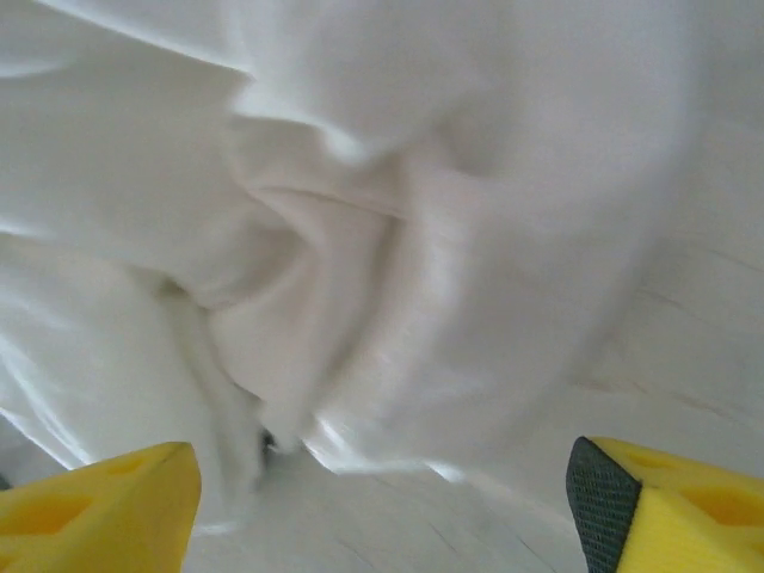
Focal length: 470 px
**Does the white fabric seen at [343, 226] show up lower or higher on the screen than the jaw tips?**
The white fabric seen at [343, 226] is higher in the image.

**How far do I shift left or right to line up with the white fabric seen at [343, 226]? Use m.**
Looks like 0.012 meters left.

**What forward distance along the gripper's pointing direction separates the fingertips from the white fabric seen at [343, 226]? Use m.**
0.067 meters.

